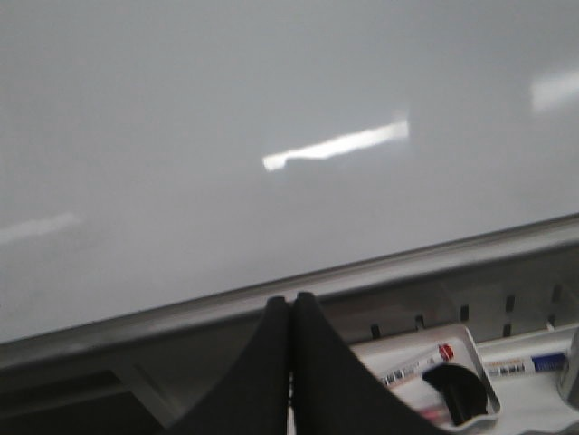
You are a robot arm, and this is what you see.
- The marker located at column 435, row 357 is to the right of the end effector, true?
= yep
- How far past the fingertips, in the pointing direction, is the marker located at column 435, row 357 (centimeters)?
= 23.5
